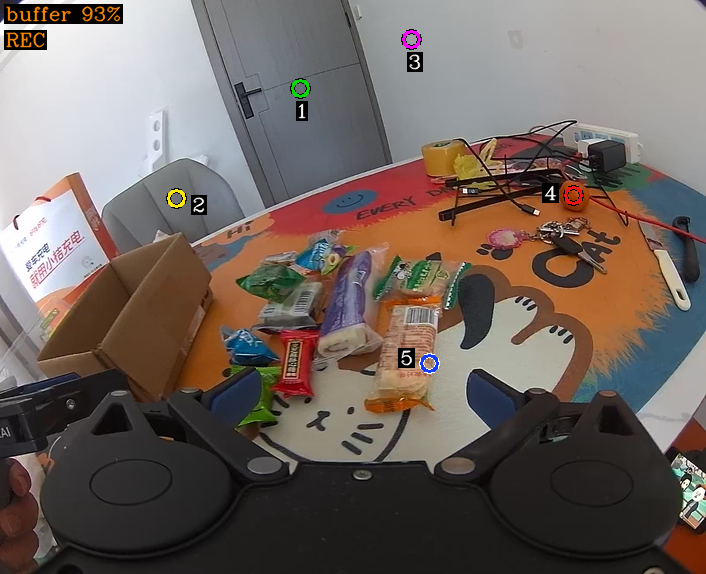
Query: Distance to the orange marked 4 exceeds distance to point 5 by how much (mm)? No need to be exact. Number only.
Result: 120
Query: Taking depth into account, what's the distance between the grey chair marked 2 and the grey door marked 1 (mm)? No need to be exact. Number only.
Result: 1179
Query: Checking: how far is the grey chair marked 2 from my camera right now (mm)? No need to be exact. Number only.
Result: 938
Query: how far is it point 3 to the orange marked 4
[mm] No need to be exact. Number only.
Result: 1196
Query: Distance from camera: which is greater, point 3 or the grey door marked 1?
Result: grey door marked 1
